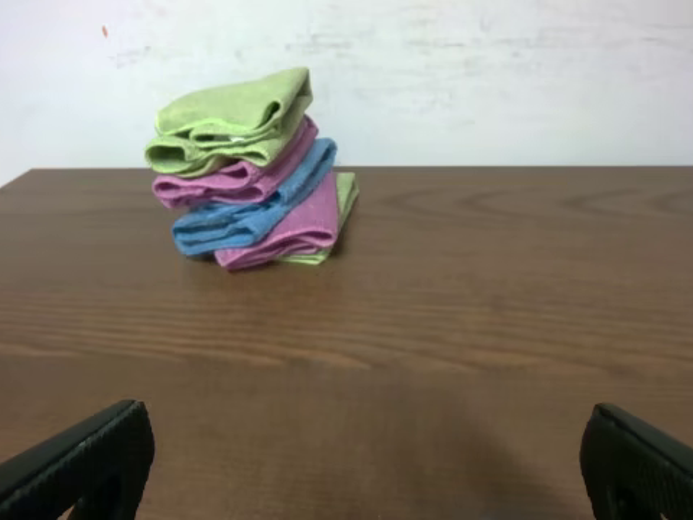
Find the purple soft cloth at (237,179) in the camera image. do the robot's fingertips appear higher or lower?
Lower

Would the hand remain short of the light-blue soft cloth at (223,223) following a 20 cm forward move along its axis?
Yes

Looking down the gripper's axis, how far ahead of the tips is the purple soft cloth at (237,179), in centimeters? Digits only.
31.5

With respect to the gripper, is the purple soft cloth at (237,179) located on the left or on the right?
left

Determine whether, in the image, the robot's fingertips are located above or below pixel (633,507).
Above

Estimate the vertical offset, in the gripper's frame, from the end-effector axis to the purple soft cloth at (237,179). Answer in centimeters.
down: 4.1

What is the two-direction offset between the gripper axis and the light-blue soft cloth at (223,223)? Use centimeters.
left: 12.0, then down: 7.6

